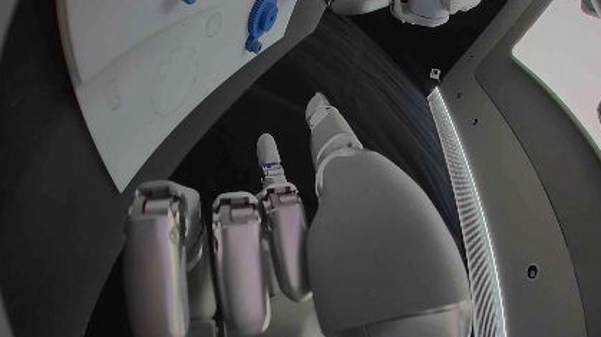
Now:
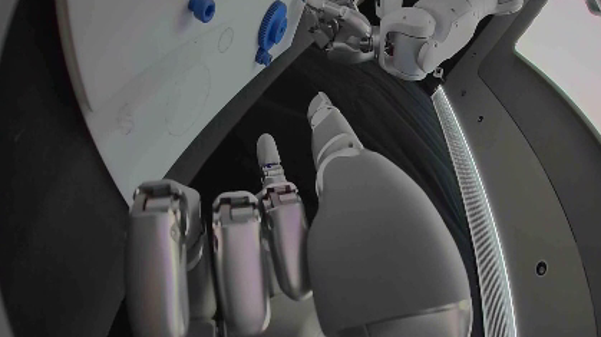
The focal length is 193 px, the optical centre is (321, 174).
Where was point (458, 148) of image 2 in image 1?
[452, 149]
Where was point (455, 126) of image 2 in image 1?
[450, 128]
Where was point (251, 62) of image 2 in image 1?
[241, 49]
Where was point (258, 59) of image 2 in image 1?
[248, 46]
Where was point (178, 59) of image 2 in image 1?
[165, 40]
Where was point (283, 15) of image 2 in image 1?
[273, 3]
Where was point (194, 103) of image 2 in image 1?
[181, 86]
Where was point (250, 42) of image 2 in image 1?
[239, 29]
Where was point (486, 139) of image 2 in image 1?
[481, 142]
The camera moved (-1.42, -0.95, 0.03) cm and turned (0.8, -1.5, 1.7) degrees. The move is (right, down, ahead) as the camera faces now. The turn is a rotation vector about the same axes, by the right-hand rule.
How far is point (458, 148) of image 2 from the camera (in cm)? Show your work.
Same point in image 1: (452, 149)
Lens distortion: too large to triangulate
Estimated depth ≈ 176.1 cm
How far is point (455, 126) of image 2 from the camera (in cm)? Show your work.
Same point in image 1: (450, 128)
Lens distortion: too large to triangulate
Estimated depth ≈ 192.6 cm
